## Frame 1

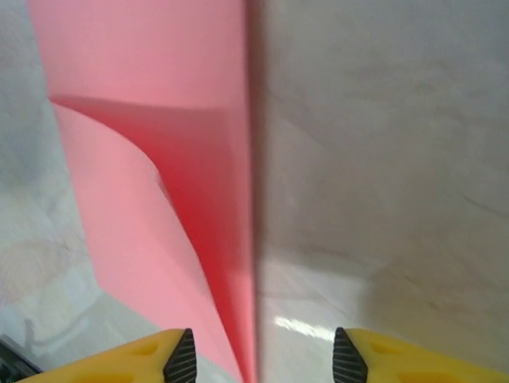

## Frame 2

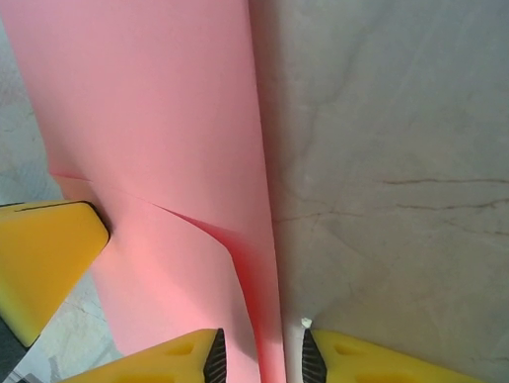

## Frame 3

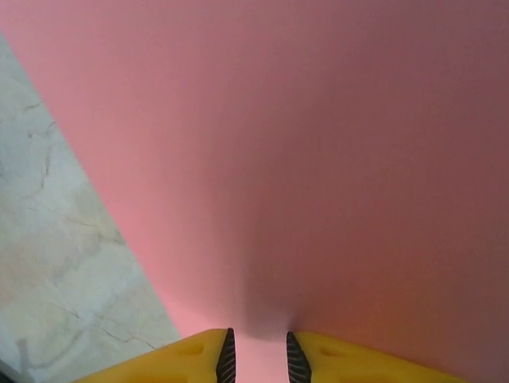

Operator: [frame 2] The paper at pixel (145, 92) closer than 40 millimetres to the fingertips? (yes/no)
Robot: No
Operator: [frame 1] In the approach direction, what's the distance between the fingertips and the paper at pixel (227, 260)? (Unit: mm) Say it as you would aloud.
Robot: Thirty-two millimetres
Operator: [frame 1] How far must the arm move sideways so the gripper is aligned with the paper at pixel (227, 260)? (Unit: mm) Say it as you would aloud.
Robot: Eleven millimetres to the left
